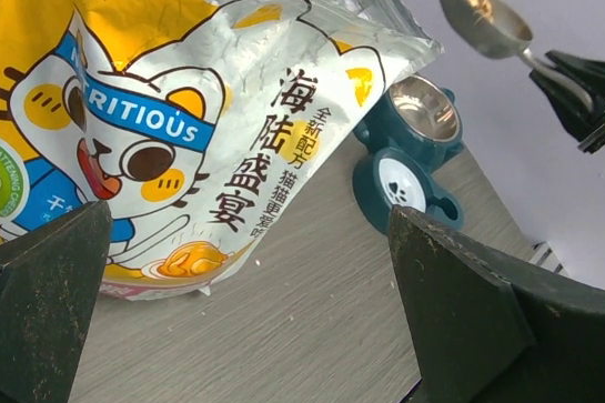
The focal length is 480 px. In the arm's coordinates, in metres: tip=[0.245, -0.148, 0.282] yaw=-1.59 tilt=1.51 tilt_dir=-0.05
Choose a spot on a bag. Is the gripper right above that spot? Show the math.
Bag: at (133, 73)
Where the gripper would land: (56, 372)
Offset right in the image ≈ -0.036 m (as if seen from straight overhead; perspective puts the point's pixel right of the landing spot)
Offset up in the image ≈ 0.069 m
Image right, in the arm's axes = (cos(yaw), sin(yaw)) = (cos(-1.59), sin(-1.59)) = (-0.019, -1.000)
Image up, in the arm's axes = (-sin(yaw), cos(yaw)) = (1.000, -0.019)
Move = offset right · image right + offset up · image up = -0.036 · (-0.019, -1.000) + 0.069 · (1.000, -0.019) = (0.070, 0.035) m
Target = tip + move = (0.245, -0.148) + (0.070, 0.035) = (0.315, -0.113) m
Distance to move = √(0.070² + 0.035²) = 0.078 m
Lined up (within 0.02 m)? 0.078 ≥ 0.02, so no
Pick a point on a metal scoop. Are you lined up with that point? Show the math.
Metal scoop: at (500, 37)
Where the gripper would land: (56, 372)
Offset right in the image ≈ 0.314 m
Offset up in the image ≈ 0.310 m
Image right, in the arm's axes = (cos(yaw), sin(yaw)) = (cos(-1.59), sin(-1.59)) = (-0.019, -1.000)
Image up, in the arm's axes = (-sin(yaw), cos(yaw)) = (1.000, -0.019)
Move = offset right · image right + offset up · image up = 0.314 · (-0.019, -1.000) + 0.310 · (1.000, -0.019) = (0.304, -0.320) m
Target = tip + move = (0.245, -0.148) + (0.304, -0.320) = (0.549, -0.468) m
Distance to move = √(0.304² + (-0.320)²) = 0.441 m
Lined up (within 0.02 m)? 0.441 ≥ 0.02, so no
